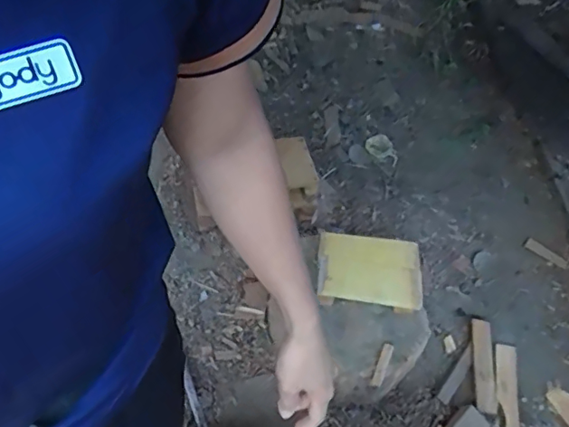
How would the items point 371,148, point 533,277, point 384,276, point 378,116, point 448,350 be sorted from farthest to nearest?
1. point 378,116
2. point 371,148
3. point 533,277
4. point 448,350
5. point 384,276

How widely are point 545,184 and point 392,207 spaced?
567mm

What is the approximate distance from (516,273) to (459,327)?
10.97 inches

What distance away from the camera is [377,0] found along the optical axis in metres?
2.396

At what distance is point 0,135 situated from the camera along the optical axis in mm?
171

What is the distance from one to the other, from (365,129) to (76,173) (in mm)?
1890

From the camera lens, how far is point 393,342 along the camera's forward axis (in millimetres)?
1258

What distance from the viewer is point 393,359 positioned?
1274 millimetres

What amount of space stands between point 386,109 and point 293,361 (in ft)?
5.785

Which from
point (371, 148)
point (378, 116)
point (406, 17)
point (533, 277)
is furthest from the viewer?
point (406, 17)

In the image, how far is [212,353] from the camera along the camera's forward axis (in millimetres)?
1377

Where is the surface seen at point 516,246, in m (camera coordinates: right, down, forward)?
(0.754, 0.107, 1.704)

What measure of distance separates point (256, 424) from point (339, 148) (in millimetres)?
1061

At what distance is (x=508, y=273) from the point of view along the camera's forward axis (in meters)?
1.637

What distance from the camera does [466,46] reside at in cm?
230.4

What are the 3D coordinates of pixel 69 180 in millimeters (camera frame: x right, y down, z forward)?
(-79, -12, 187)

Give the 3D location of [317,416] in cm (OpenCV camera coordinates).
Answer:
(3.5, 22.1, 56.2)

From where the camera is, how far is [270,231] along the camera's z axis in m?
0.427

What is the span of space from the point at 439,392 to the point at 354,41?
152.6 cm

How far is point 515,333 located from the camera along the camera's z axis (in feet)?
4.965

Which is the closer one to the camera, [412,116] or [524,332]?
[524,332]

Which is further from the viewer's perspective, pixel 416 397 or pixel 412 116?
pixel 412 116

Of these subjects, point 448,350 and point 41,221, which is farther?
point 448,350
